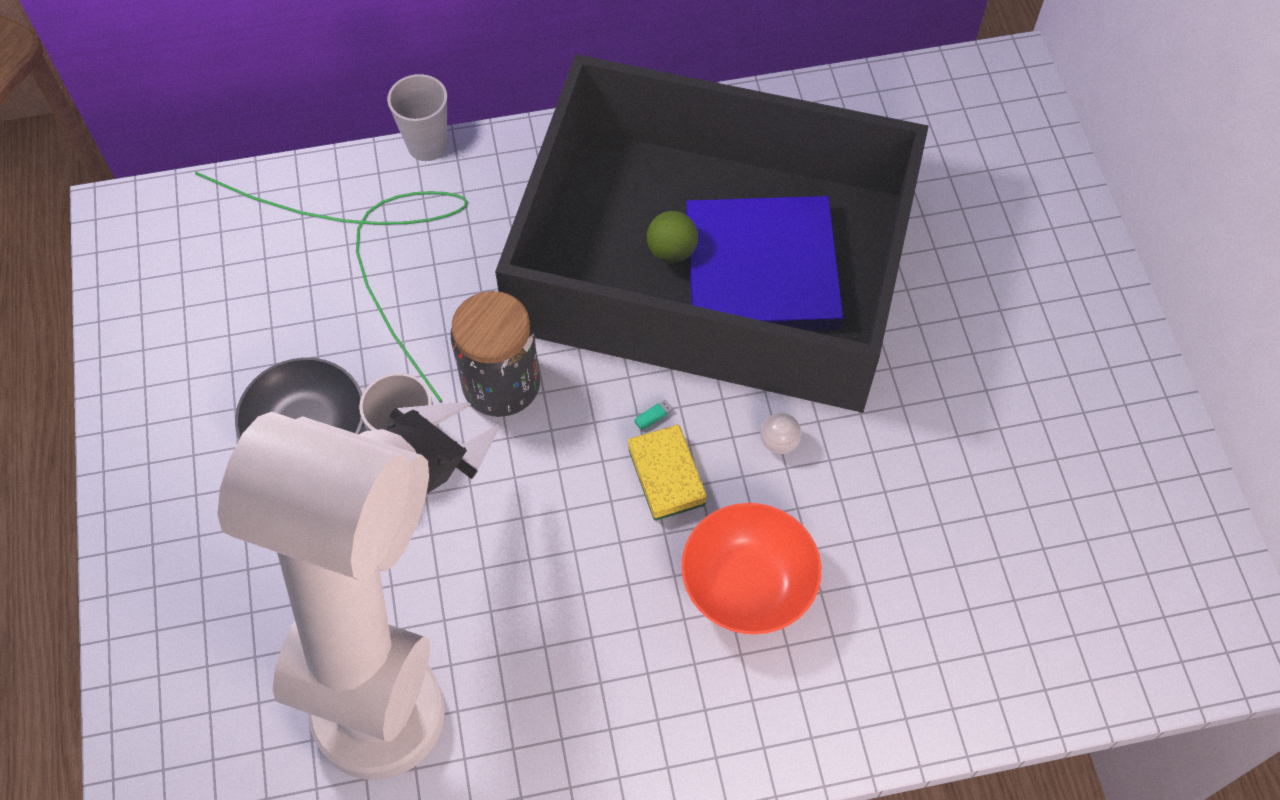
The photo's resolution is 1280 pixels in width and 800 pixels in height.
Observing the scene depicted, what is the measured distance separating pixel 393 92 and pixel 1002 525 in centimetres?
82.4

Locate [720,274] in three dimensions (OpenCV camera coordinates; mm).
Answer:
(89, -138, 1578)

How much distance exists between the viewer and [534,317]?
153.3 centimetres

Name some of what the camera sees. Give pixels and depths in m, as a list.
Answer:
- bowl (751, 568): 1.442 m
- jar (495, 353): 1.416 m

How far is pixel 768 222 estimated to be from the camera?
5.285 feet

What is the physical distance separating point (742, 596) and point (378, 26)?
868mm

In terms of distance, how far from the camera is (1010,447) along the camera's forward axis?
1510 mm

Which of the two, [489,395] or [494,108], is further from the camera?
[494,108]

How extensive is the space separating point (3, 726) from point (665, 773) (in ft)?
3.933

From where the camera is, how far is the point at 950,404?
1.534 metres

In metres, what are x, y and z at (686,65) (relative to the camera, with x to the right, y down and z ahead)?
(0.064, -0.460, 1.972)

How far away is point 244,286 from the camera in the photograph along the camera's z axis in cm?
160.6

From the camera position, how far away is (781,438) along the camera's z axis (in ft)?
4.833

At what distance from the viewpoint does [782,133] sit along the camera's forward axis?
1.616 meters

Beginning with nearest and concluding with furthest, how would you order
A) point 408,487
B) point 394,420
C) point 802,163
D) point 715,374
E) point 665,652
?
point 408,487 < point 394,420 < point 665,652 < point 715,374 < point 802,163

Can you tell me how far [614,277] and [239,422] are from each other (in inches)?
17.15

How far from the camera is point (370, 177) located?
1.676 metres

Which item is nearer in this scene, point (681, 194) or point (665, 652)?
point (665, 652)
